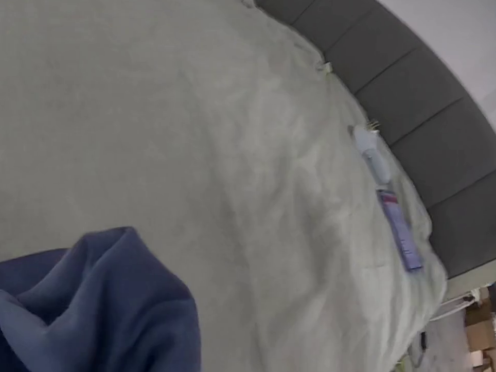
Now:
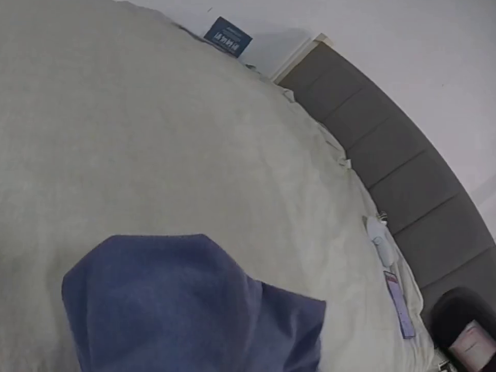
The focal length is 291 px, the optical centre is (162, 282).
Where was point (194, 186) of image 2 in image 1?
[45, 138]
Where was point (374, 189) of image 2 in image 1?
[362, 94]
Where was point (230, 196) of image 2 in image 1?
[108, 135]
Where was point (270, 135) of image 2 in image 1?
[205, 44]
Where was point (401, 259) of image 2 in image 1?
[400, 173]
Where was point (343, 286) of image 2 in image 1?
[313, 217]
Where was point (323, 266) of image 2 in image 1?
[277, 198]
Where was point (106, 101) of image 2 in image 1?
out of view
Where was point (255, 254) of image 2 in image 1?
[141, 207]
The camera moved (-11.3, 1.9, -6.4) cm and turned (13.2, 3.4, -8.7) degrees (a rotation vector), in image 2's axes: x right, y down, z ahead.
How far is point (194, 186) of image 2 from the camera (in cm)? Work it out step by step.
In image 1: (45, 138)
Lens distortion: too large to triangulate
Estimated depth: about 26.4 cm
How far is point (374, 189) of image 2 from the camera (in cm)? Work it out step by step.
In image 1: (362, 94)
Lens distortion: too large to triangulate
Estimated depth: about 67.0 cm
